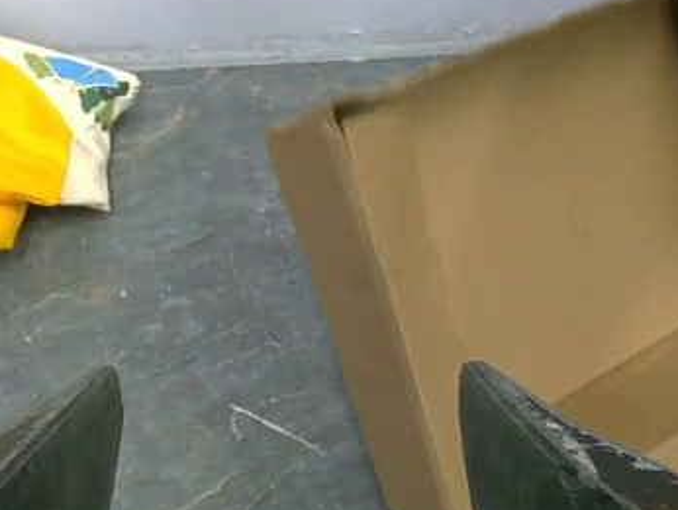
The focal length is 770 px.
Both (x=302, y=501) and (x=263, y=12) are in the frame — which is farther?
(x=263, y=12)

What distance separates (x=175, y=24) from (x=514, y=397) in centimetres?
65.3

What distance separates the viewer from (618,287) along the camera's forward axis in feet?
1.340

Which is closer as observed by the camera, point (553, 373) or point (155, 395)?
point (553, 373)

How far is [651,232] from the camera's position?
413mm

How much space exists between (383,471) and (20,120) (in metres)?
0.390

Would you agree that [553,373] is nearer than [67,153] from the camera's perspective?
Yes

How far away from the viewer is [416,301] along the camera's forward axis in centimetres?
28.6

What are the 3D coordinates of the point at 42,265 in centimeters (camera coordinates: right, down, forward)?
(-22.1, 0.8, 55.5)

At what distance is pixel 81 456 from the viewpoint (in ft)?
0.384

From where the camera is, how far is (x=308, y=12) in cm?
72.4

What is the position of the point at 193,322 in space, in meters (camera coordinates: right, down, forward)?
(-0.104, 0.048, 0.536)

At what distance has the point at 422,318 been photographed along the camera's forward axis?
0.289 m

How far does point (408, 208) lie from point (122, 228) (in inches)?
14.19

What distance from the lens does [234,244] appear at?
0.588m

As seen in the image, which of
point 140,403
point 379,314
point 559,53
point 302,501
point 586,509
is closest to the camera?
point 586,509

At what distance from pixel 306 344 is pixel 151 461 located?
0.134m

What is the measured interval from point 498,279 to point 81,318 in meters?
0.303

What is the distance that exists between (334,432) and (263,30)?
40.9 centimetres

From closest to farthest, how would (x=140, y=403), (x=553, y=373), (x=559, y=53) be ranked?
(x=559, y=53)
(x=553, y=373)
(x=140, y=403)

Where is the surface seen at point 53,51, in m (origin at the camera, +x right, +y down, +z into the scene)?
(-0.242, -0.172, 0.640)

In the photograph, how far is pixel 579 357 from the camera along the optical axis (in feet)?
1.333

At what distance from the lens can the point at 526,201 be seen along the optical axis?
374mm
